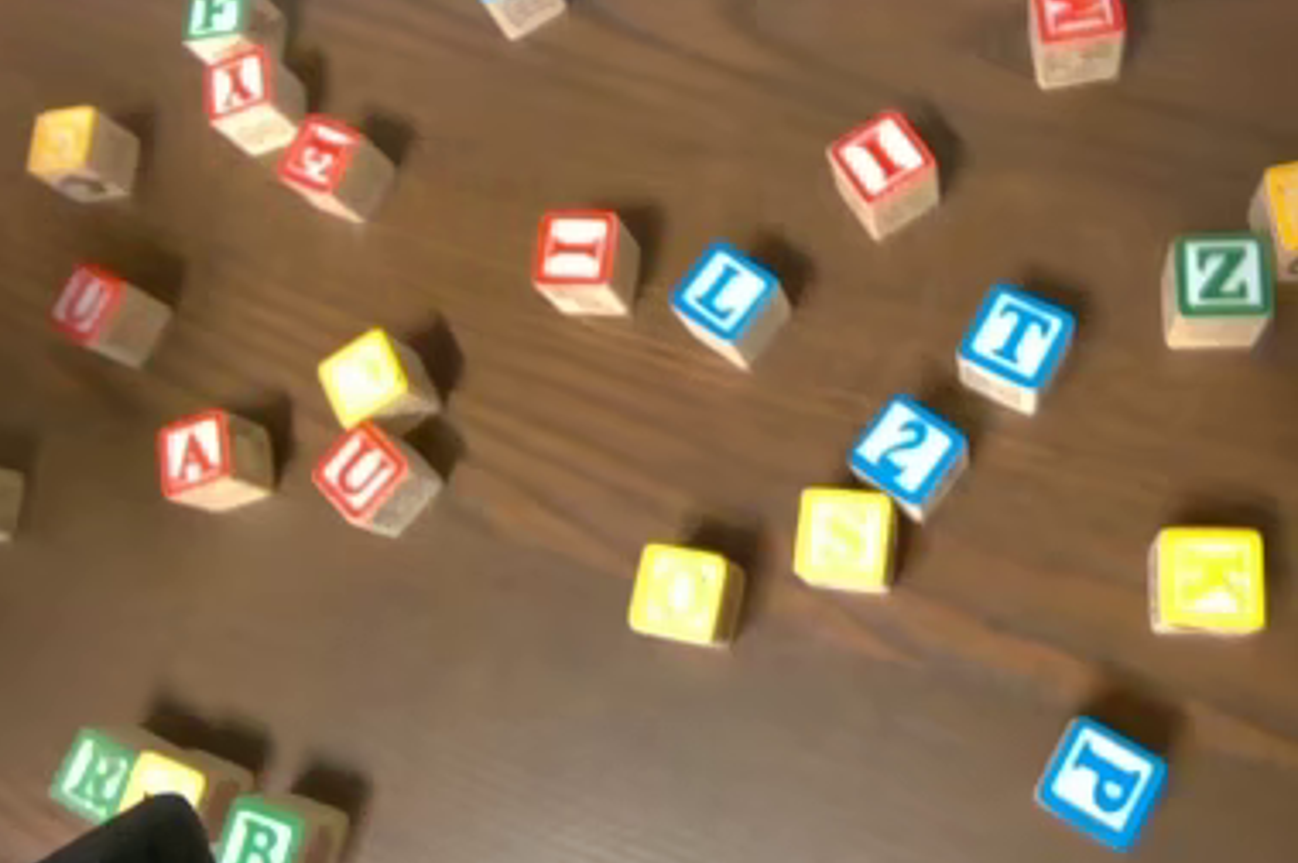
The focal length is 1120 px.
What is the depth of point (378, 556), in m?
0.439
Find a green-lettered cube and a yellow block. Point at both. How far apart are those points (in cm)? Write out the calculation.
Green-lettered cube: at (1217, 282), depth ≈ 36.3 cm
Yellow block: at (844, 529), depth ≈ 36.9 cm
Gap in the image plane ≈ 14.6 cm
Depth gap = 36.9 - 36.3 = 0.6 cm
Straight-line distance = √(gap in the image plane² + depth gap²) = √(14.6² + 0.6²) = 14.6 cm
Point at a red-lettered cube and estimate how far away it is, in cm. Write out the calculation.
Location: (881, 159)
Opposite edges: (857, 127), (913, 217)
Span in the image = √((913 - 857)² + (217 - 127)²) = 106 px
Physical span ≈ 3.9 cm
Depth = focal length × physical span / span in the image = 1120 × 3.9 / 106 = 41.2 cm
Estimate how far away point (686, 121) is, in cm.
45.8
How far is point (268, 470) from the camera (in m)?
0.455
